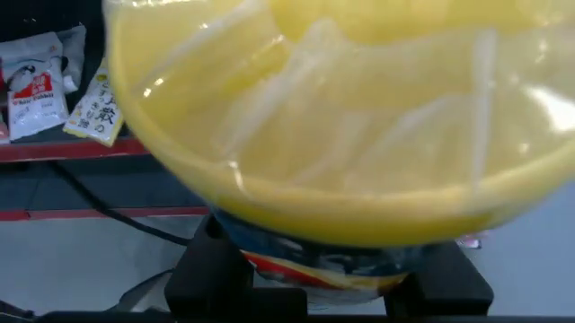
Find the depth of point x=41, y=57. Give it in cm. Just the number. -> 64.2
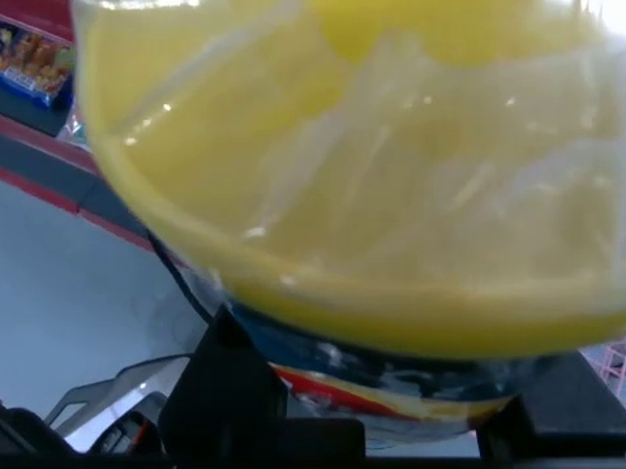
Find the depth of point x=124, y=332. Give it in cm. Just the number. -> 119.0
